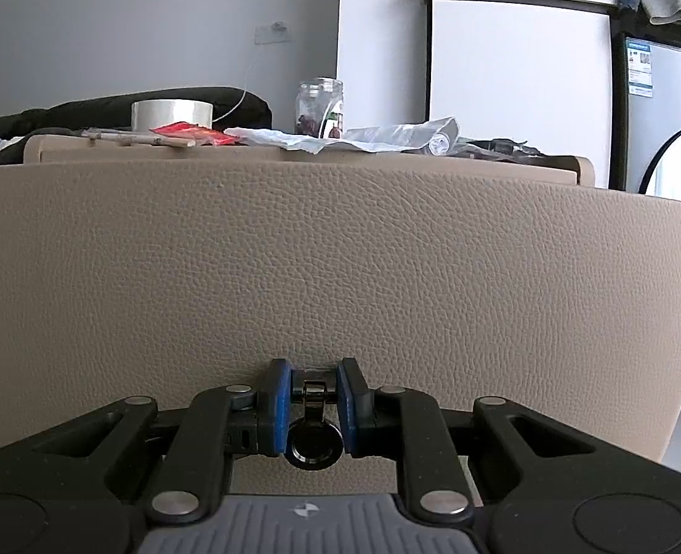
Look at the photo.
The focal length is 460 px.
How far is the surface at x=7, y=343 from me, looking through this camera in cm? Just the number.
15.8

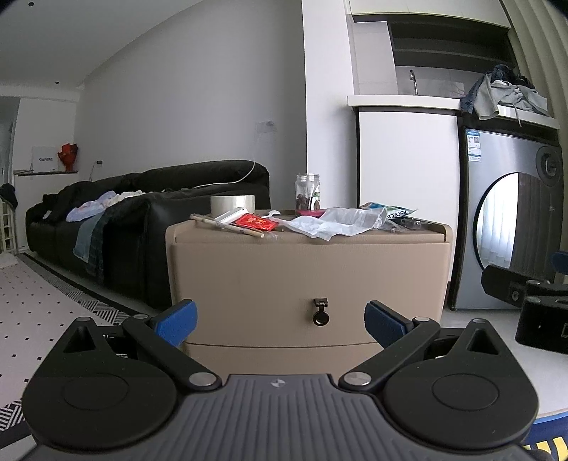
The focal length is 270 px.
How far is the surface at x=142, y=345 from me, looking through this camera in cm? Just the number.
7.3

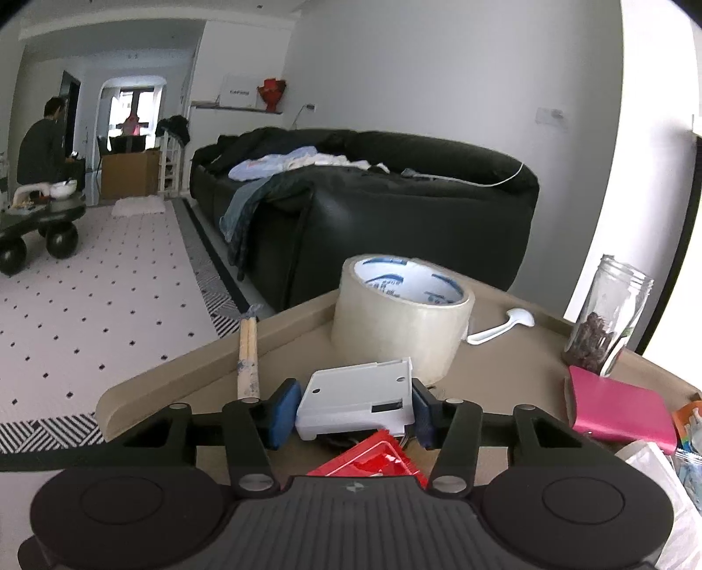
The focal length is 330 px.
How far is the surface at x=210, y=279 from me, looking through this camera in cm? Just the number.
121.0

